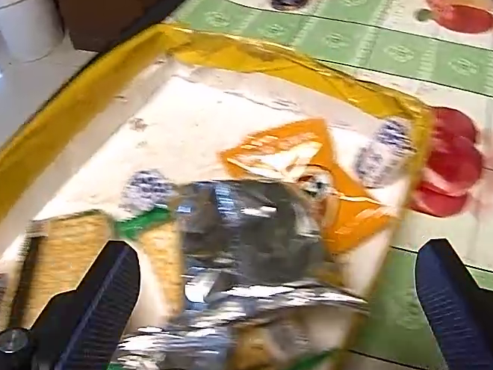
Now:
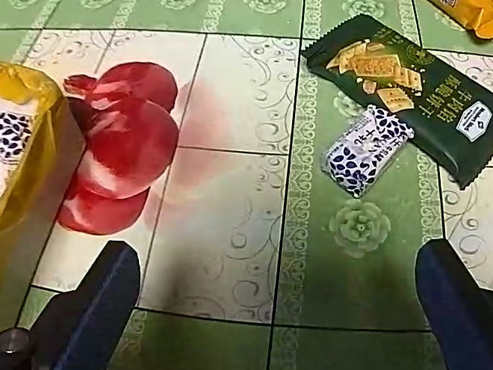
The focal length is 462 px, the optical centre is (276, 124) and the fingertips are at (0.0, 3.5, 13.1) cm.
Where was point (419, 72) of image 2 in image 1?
out of view
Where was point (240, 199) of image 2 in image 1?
out of view
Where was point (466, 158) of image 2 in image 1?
out of view
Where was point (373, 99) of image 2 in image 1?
out of view
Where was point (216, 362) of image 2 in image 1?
out of view
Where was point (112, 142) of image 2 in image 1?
[439, 158]
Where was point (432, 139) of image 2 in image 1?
out of view
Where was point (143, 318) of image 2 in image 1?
[474, 273]
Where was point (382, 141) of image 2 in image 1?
out of view
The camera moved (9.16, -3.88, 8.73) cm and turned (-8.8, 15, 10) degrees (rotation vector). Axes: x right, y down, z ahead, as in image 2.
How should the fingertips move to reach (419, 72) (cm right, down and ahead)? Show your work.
In image 1: out of view, so can't triangulate
Estimated depth: about 19.5 cm
Right of the camera: about 6.3 cm
Down from the camera: about -2.3 cm
From the fingertips = (right, down, depth) - fingertips = (6.3, -2.3, 19.5) - (0.0, 3.5, 13.1) = (6.3, -5.8, 6.4) cm
Would closing now pinch that exact spot? no
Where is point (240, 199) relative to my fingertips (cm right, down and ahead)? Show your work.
In image 1: out of view, so can't triangulate
Estimated depth: about 16.9 cm
Right of the camera = (x - centre x) * depth / focal length = (240 - 276) * 16.9 / 462 = -1.3 cm
Down from the camera = (y - centre y) * depth / focal length = (199 - 124) * 16.9 / 462 = 2.7 cm
From the fingertips = (right, down, depth) - fingertips = (-1.3, 2.7, 16.9) - (0.0, 3.5, 13.1) = (-1.3, -0.8, 3.8) cm
Would closing now pinch that exact spot? no
